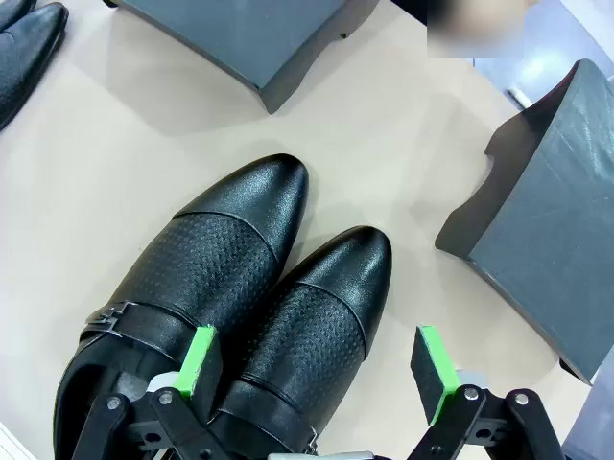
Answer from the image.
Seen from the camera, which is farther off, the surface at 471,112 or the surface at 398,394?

the surface at 471,112

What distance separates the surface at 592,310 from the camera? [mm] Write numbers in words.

two hundred seventeen millimetres

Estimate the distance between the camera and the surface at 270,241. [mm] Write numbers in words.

two hundred thirteen millimetres

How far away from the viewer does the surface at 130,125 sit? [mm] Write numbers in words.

two hundred fifty-three millimetres

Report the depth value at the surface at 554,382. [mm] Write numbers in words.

two hundred eighty millimetres

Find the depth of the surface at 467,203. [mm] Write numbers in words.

two hundred seventy-four millimetres

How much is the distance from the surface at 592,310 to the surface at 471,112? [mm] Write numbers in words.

two hundred eighteen millimetres

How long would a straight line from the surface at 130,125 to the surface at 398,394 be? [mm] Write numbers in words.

three hundred twelve millimetres

